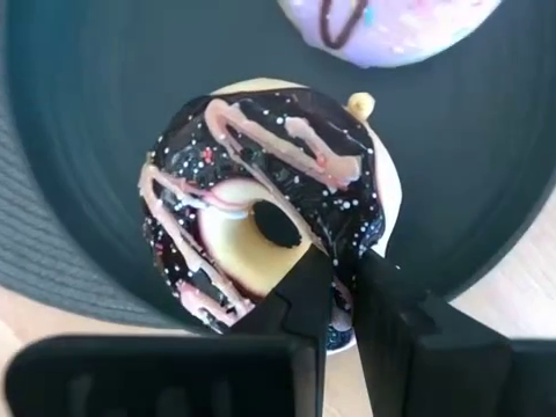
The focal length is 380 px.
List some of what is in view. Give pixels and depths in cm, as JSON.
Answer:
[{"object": "dark plate", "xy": [535, 174], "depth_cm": 12.2}, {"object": "chocolate donut", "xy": [263, 214], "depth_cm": 11.6}]

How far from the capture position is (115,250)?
0.164 metres

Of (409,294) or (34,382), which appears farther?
(409,294)

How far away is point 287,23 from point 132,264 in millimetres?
116

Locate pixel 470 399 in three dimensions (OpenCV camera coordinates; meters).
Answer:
(0.022, 0.022, 0.041)

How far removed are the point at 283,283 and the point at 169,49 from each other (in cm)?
11.3

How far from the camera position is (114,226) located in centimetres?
16.1

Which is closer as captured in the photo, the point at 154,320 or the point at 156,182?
the point at 156,182

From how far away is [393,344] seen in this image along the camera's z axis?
6.8 cm

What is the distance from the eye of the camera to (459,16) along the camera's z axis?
0.100 meters

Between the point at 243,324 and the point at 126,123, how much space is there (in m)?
0.119

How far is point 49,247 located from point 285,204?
0.132 m

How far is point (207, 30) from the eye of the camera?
14.5cm

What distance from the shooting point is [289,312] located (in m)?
0.066

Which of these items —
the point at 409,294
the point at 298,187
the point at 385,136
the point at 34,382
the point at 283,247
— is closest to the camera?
the point at 34,382

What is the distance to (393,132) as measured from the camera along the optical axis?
137mm

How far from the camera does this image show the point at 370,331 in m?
0.085

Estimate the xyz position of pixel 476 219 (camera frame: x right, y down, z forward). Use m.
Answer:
(0.071, 0.004, 0.128)
